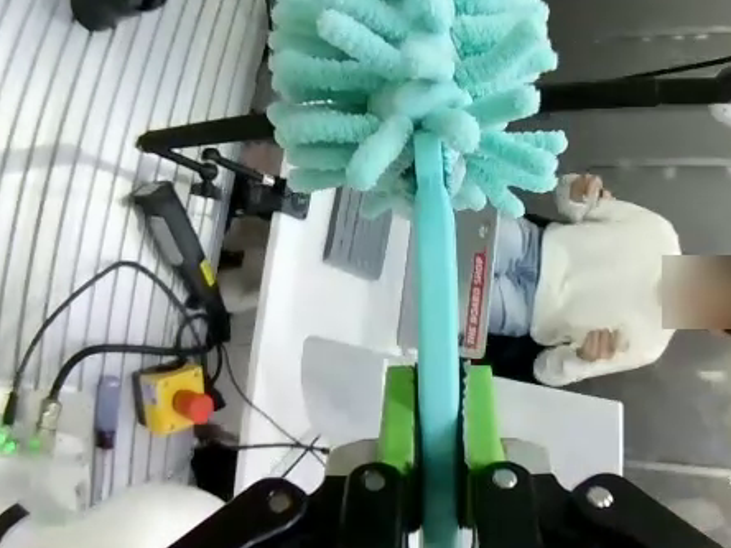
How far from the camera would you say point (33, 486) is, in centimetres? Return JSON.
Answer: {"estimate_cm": 48.0}
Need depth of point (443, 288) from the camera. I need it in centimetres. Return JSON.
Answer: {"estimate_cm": 13.6}
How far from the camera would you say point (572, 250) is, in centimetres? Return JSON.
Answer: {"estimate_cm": 163.6}
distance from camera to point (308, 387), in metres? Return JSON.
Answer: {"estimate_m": 0.772}
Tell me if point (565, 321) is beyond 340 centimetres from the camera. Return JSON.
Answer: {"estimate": false}
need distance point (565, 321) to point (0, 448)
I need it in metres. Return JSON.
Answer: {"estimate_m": 1.493}
